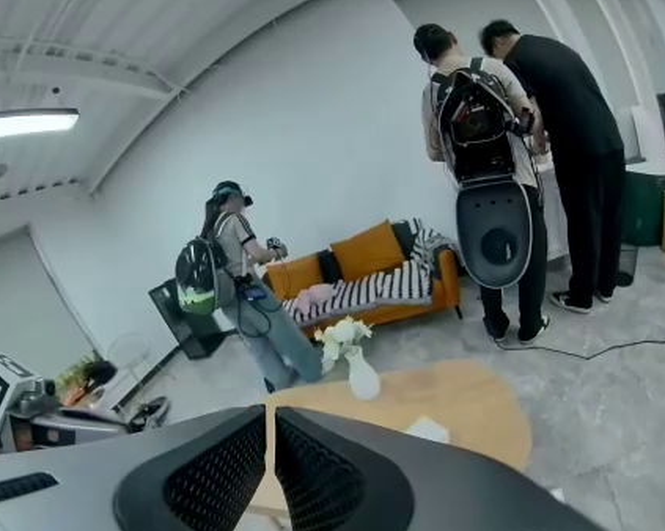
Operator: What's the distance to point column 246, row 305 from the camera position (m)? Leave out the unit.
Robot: 1.30
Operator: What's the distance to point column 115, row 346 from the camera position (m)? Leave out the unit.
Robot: 1.93
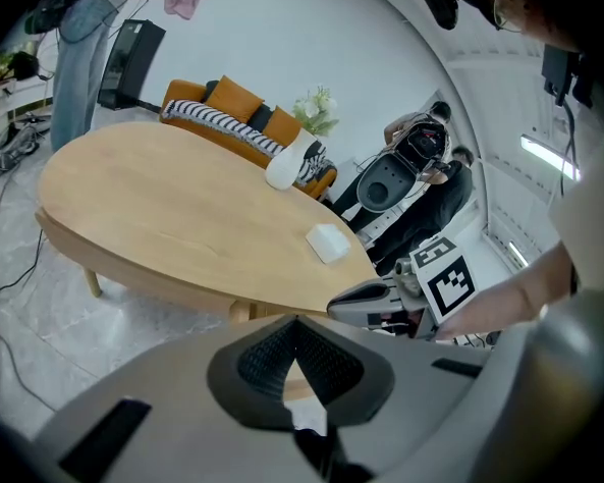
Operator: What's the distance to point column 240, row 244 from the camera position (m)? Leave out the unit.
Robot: 0.26
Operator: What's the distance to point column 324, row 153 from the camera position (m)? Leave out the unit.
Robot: 1.76
